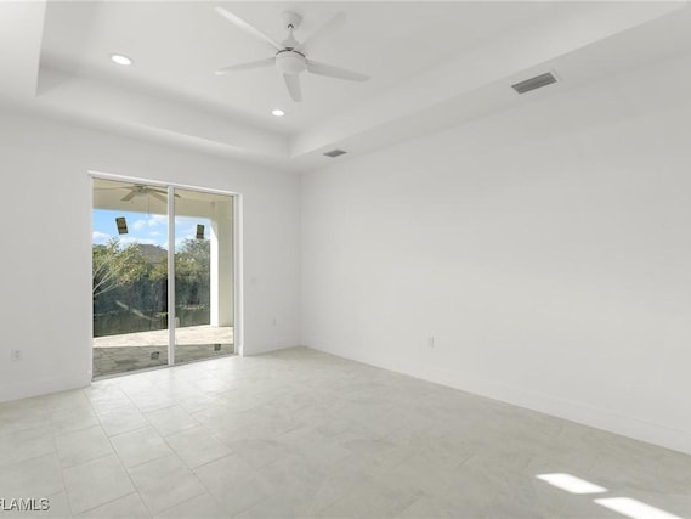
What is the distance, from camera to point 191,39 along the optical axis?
9.76 feet

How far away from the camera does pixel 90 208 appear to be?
4.22 metres

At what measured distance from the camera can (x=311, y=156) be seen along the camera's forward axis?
5.06 m

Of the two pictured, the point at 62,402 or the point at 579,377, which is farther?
the point at 62,402

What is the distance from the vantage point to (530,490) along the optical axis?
2167mm

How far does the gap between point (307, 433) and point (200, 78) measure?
337 cm

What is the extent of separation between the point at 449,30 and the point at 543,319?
2.57m

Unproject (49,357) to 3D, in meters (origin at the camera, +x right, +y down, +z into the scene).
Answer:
(-3.11, 1.03, 3.94)

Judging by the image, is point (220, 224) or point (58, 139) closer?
point (58, 139)

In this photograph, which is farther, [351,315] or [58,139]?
[351,315]

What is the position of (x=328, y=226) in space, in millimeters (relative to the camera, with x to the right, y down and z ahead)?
(-253, -498, 5593)

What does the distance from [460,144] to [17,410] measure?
5.02 m

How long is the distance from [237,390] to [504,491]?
273 cm

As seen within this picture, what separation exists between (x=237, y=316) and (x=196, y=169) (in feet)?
7.10

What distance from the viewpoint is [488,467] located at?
7.90 feet

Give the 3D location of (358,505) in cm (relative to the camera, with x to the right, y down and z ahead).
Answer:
(8, 137, 205)

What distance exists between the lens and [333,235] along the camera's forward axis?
18.1 ft

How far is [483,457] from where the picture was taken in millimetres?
2526

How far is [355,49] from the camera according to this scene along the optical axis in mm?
3089

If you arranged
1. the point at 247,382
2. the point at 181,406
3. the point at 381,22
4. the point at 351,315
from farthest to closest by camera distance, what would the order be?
the point at 351,315
the point at 247,382
the point at 181,406
the point at 381,22

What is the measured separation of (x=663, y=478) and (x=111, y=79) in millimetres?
5484

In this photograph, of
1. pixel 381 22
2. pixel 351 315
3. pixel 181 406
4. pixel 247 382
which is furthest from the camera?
pixel 351 315

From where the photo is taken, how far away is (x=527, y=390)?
339cm
